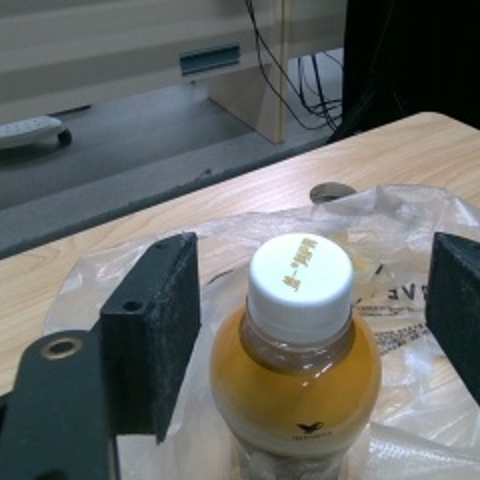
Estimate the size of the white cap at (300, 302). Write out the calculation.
Actual span ≈ 3.1 cm
Opposite edges: (300, 235), (300, 343)
Span in pixels = 343 - 235 = 108 px
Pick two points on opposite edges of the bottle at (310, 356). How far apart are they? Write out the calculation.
Actual span ≈ 5.4 cm
Opposite edges: (213, 356), (379, 356)
Span in pixels = 379 - 213 = 166 px
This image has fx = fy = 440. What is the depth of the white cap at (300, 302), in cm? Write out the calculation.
Depth = focal length * actual span / span in pixels = 440 * 3.1 / 108 = 12.6 cm
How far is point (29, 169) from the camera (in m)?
1.611
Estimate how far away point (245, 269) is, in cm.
29.1
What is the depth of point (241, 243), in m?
0.266
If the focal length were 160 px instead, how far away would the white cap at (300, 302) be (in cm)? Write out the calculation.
Depth = focal length * actual span / span in pixels = 160 * 3.1 / 108 = 4.6 cm
